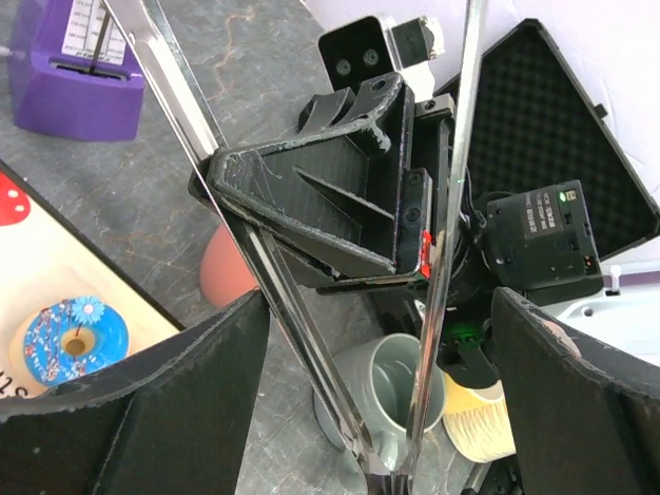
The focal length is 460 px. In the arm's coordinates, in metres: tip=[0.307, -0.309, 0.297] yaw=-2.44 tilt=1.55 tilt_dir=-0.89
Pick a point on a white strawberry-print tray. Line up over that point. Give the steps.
White strawberry-print tray: pixel (13, 262)
Going straight down, the gripper lands at: (152, 461)
Offset right in the image: about -0.134 m
Offset up in the image: about 0.116 m
Image right, in the arm's axes = (cos(yaw), sin(yaw)) = (cos(-2.44), sin(-2.44)) = (-0.764, -0.645)
Image up, in the arm's axes = (-sin(yaw), cos(yaw)) = (0.645, -0.764)
Move = offset right * image right + offset up * image up = -0.134 * (-0.764, -0.645) + 0.116 * (0.645, -0.764) = (0.177, -0.002) m
New position = tip + move = (0.307, -0.309) + (0.177, -0.002) = (0.484, -0.311) m
Length of the move = sqrt(0.177^2 + (-0.002)^2) = 0.177 m
Lined up before the move (within 0.02 m)? 0.177 >= 0.02, so no
